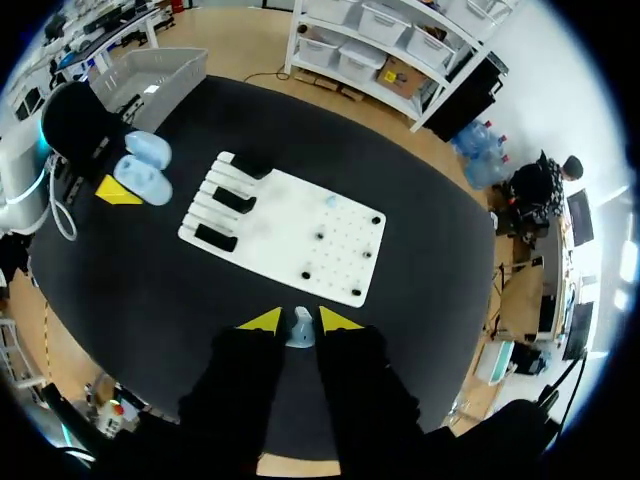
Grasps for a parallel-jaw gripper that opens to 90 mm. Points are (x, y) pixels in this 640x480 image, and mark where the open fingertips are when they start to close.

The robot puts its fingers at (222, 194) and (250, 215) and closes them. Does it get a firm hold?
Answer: No

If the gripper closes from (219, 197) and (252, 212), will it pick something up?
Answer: No

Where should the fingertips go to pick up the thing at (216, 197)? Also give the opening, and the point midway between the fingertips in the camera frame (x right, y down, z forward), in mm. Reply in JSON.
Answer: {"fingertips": [[229, 216], [241, 191]], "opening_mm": 42, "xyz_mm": [-104, -42, 291]}

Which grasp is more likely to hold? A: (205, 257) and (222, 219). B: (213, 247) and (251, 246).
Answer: A

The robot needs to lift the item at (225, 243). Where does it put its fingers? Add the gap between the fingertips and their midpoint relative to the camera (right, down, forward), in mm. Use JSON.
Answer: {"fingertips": [[212, 254], [224, 227]], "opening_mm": 42, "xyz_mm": [-123, 10, 274]}

